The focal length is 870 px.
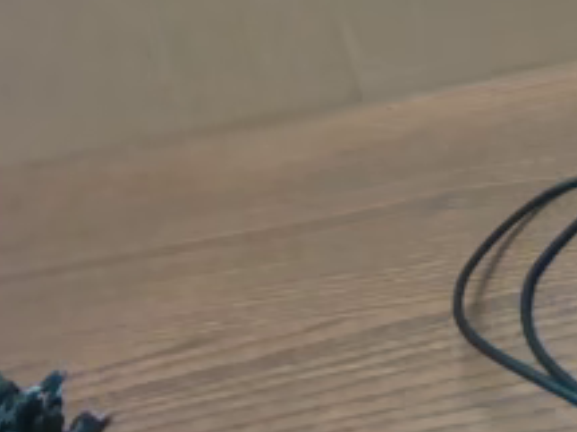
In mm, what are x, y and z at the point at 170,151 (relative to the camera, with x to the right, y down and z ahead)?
(-86, -51, 699)

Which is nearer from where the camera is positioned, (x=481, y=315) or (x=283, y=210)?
(x=481, y=315)

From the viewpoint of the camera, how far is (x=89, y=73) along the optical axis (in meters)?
0.710

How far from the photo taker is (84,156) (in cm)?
74.5

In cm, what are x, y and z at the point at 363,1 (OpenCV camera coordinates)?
(5.4, -15.4, 61.9)

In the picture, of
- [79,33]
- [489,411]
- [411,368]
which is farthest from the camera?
[79,33]

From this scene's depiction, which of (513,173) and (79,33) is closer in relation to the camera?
(513,173)

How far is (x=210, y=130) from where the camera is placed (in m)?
0.709

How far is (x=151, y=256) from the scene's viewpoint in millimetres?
562

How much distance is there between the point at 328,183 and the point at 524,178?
0.133 m

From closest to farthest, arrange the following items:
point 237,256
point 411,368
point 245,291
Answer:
point 411,368 < point 245,291 < point 237,256

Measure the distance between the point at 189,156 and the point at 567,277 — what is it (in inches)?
13.79

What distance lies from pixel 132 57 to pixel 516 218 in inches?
14.11

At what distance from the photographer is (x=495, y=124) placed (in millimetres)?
555

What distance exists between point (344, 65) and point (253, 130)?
8.7cm

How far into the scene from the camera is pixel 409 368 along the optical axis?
38.9cm

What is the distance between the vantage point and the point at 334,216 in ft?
1.724

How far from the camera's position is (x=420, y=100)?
24.59 inches

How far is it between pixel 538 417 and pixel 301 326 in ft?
0.467

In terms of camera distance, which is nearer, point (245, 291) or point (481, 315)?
point (481, 315)

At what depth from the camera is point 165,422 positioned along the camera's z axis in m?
0.424

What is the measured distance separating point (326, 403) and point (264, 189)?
0.732 feet

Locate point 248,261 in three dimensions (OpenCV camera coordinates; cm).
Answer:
(-2.0, 2.5, 51.9)
